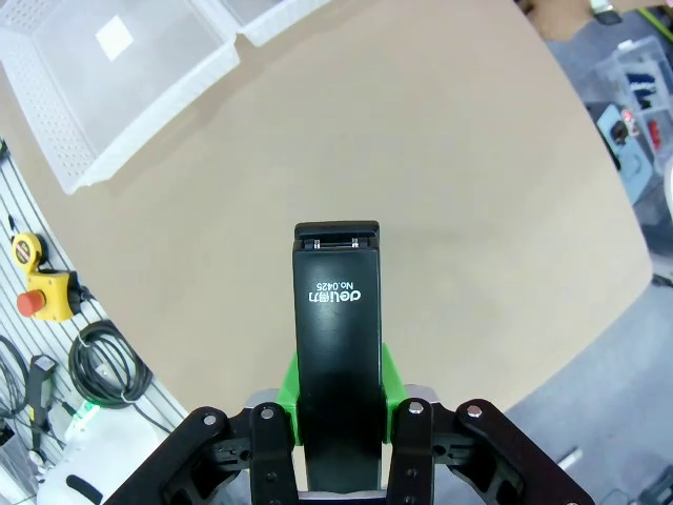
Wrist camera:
[request] Range to the spot at column 450, row 124?
A: 42.3 inches B: 24.5 inches C: 14.2 inches
[reply] C: 14.2 inches
[request] What's the depth of the spot at column 49, row 248 in this frame?
A: 5.2 inches B: 20.3 inches C: 40.1 inches D: 10.2 inches
[reply] B: 20.3 inches
[request] Check which of the spot at column 41, row 344 and the spot at column 406, row 312 is farther from the camera.
A: the spot at column 406, row 312 B: the spot at column 41, row 344
[reply] B: the spot at column 41, row 344
[request] Could you estimate how far the spot at column 488, row 26 is from the camera?
A: 21.9 inches B: 13.3 inches
[reply] B: 13.3 inches
[request] Where along the depth axis is the spot at column 240, row 175, counting from the camera?
A: 14.5 inches B: 7.2 inches
[reply] A: 14.5 inches
